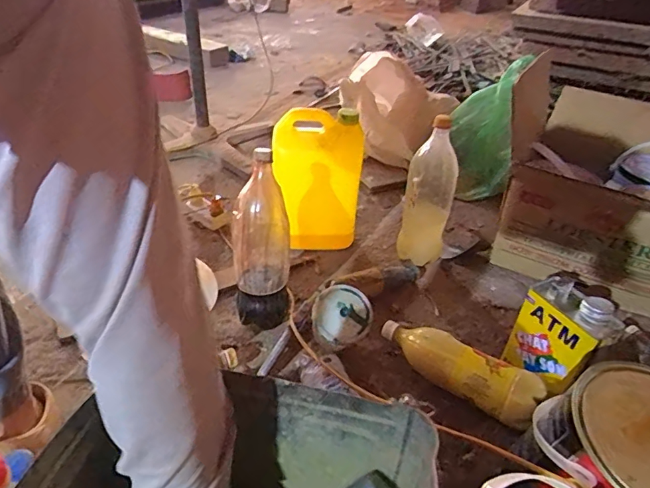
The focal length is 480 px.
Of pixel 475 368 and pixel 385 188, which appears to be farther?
pixel 385 188

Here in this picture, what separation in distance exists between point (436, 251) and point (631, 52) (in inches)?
57.15

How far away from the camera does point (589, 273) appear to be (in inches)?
36.63

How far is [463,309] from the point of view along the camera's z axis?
934 mm

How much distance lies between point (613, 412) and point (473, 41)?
253.0 centimetres

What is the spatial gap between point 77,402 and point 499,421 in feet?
2.040

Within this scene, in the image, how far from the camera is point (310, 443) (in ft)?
1.232

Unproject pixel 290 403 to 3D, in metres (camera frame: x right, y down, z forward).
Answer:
(-0.026, 0.118, 0.354)

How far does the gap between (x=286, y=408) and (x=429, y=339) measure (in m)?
0.445

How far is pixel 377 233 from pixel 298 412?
2.619 feet

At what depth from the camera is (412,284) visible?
976 millimetres

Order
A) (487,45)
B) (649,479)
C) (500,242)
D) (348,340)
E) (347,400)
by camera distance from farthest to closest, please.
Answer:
(487,45) → (500,242) → (348,340) → (649,479) → (347,400)

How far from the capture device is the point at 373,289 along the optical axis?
2.980ft

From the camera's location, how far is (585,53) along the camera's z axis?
6.383 ft

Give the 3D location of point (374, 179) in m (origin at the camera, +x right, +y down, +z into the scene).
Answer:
(0.135, -0.177, 1.313)

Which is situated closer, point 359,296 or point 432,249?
point 359,296

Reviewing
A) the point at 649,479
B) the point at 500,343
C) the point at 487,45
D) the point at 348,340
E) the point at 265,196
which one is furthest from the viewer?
the point at 487,45

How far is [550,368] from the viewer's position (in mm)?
711

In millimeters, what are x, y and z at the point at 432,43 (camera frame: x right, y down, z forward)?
(552, -1027, 2455)

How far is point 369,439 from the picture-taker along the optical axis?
0.358m

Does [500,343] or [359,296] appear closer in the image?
[359,296]

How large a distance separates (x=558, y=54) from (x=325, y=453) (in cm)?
219.9

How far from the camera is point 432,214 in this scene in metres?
1.005
